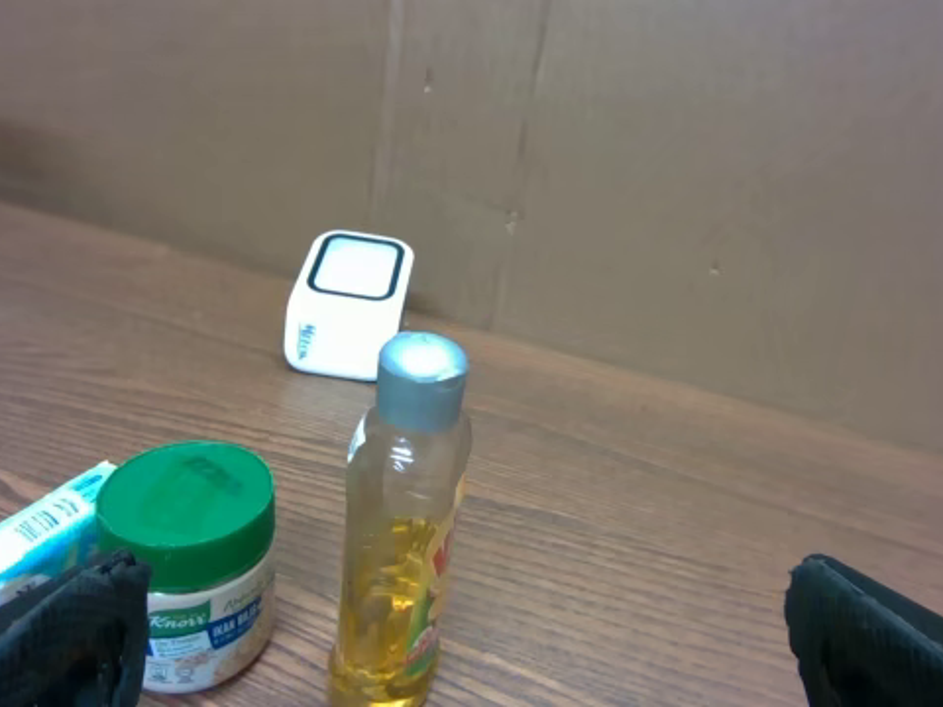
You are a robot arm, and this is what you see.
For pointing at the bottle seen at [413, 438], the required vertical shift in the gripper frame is down.
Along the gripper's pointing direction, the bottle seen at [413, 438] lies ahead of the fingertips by 4.4 in.
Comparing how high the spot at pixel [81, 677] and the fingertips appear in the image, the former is lower.
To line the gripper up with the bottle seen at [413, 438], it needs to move 1.0 in to the left.
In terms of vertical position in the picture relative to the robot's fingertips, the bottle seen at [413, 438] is further up.
